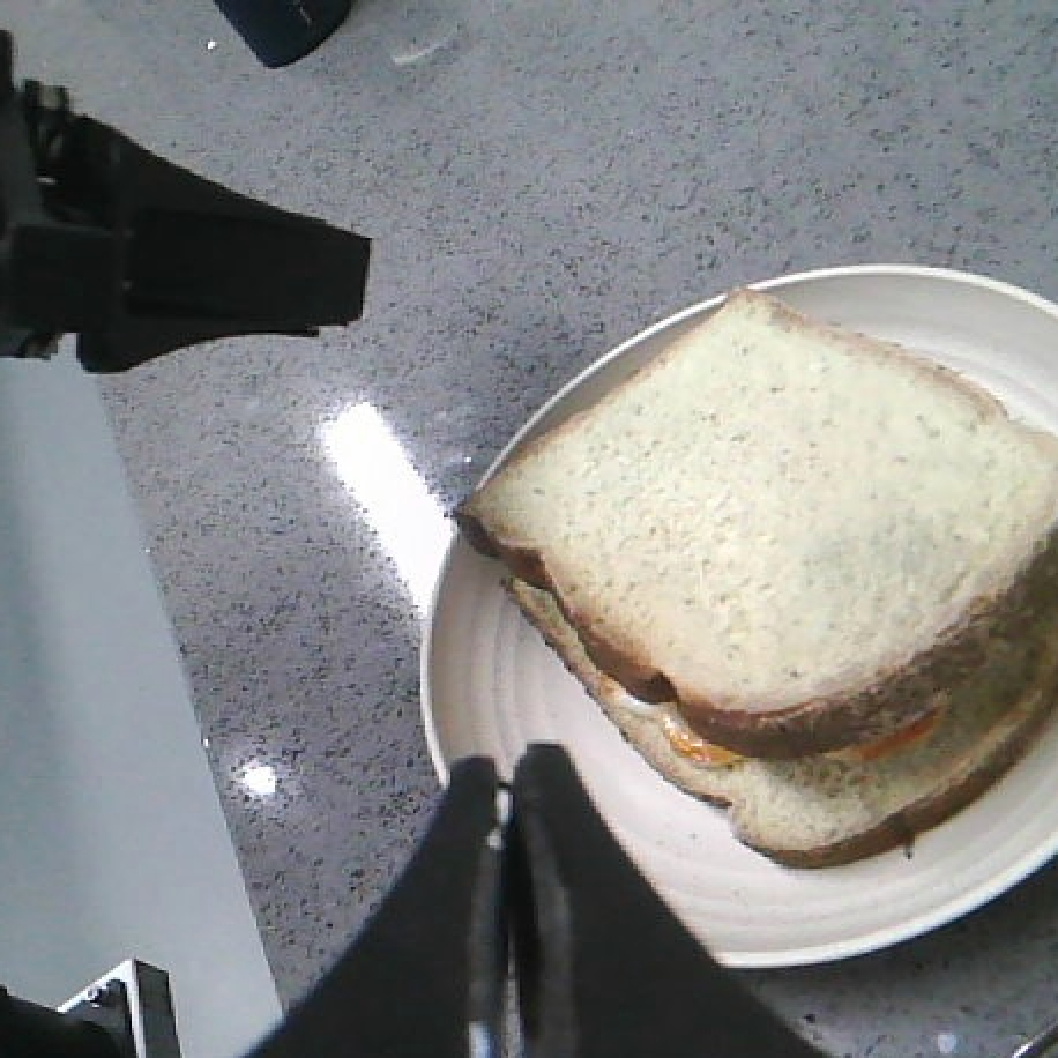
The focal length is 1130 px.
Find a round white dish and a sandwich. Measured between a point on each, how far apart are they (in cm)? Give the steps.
Round white dish: pixel (500, 694), depth ≈ 33.0 cm
Sandwich: pixel (793, 548), depth ≈ 25.7 cm
Offset across the image ≈ 7.9 cm
Depth offset = 33.0 - 25.7 = 7.3 cm
Distance = √(offset across the image² + depth offset²) = √(7.9² + 7.3²) = 10.8 cm
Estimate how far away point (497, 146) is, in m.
0.516
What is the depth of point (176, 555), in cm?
46.3
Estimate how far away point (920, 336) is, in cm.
32.1
